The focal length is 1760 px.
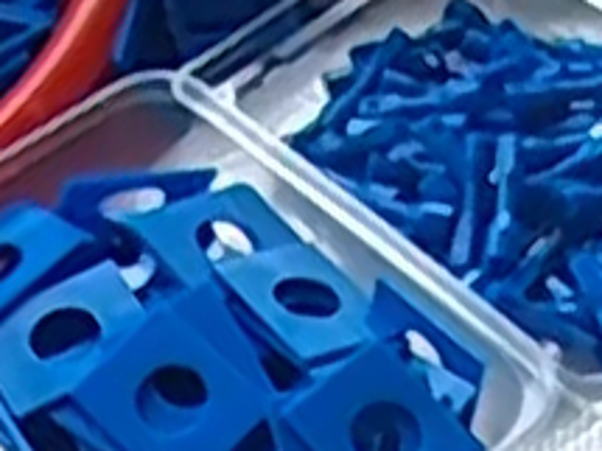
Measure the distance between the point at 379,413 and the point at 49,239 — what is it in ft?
0.359

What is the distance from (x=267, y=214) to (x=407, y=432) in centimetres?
8.8

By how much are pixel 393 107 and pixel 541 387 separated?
0.125m

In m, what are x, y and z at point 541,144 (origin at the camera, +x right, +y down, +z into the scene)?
(0.067, -0.023, 0.493)

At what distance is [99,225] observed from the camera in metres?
0.484

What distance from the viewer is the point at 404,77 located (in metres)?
0.523

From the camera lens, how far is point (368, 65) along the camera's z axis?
20.82 inches

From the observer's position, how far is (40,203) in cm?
48.5

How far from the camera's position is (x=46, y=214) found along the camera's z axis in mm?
482

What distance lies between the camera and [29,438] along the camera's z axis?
0.439 meters

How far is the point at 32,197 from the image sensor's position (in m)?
0.486

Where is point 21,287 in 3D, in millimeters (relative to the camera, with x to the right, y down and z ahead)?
(-72, 16, 472)

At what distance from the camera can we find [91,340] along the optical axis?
0.457 m

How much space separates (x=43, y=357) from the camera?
0.455 meters

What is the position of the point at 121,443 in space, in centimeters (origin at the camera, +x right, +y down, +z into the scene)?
(-4.3, 5.3, 43.3)

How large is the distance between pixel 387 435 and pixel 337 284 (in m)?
0.054
